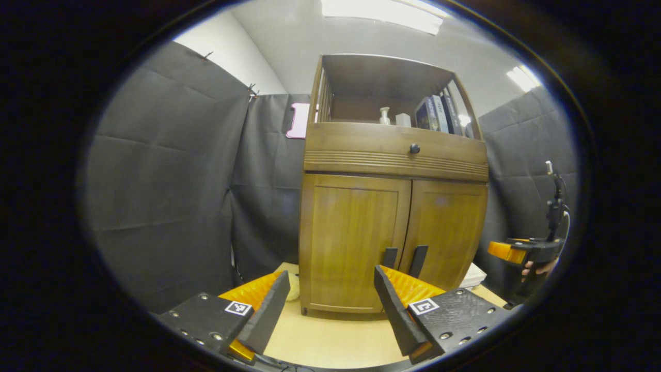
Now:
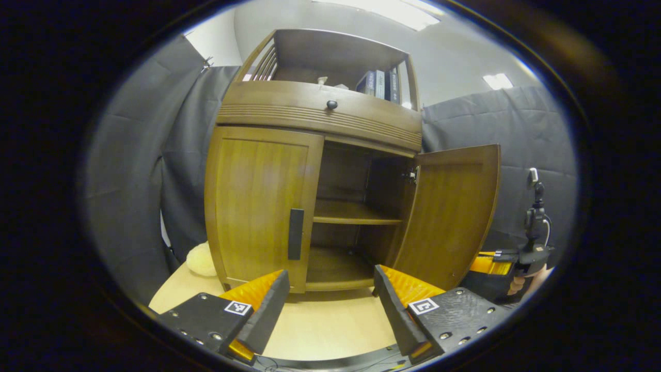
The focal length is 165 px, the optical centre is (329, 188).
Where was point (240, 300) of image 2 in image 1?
on the gripper
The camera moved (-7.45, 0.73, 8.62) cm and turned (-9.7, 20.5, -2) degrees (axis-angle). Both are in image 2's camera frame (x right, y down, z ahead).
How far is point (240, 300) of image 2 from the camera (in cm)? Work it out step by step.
Match in image 1: it moves with the camera, so can't triangulate
Estimated depth: about 7.6 cm
